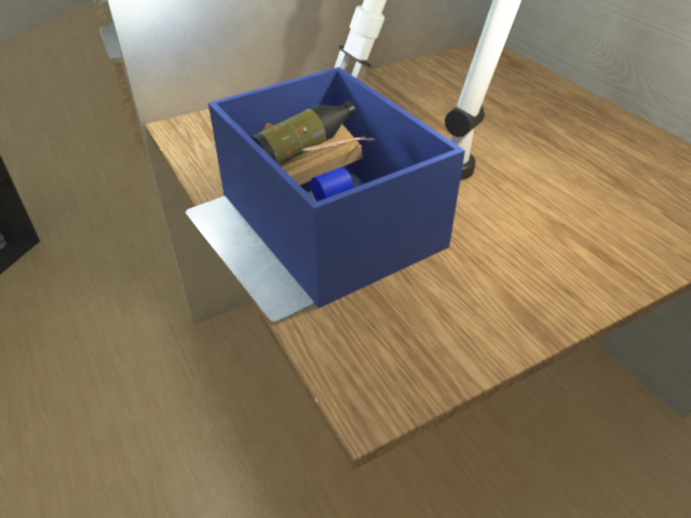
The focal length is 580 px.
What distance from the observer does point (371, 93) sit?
1.14m

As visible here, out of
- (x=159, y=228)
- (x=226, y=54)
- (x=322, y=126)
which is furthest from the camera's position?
(x=159, y=228)

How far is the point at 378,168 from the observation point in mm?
1230

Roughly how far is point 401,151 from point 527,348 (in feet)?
1.46

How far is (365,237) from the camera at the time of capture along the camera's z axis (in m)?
0.97

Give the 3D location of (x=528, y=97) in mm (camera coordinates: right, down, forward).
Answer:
(508, -448, 1604)

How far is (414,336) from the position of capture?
3.173ft

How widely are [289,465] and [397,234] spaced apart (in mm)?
900

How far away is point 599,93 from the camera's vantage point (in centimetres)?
160.8

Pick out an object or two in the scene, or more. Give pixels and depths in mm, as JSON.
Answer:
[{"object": "bottle", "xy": [303, 131], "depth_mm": 1054}, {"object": "cylinder", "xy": [330, 183], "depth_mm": 1025}]

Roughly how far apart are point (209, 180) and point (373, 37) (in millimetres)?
493

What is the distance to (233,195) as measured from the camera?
1197mm

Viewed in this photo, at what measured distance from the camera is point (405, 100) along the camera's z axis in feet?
5.21

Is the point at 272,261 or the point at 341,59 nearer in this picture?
the point at 272,261

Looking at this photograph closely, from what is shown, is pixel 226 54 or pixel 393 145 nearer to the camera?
pixel 393 145

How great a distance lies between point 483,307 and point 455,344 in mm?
105

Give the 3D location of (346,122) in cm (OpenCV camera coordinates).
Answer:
(0.1, -30.1, 127.4)

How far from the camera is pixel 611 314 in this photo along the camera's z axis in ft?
3.29
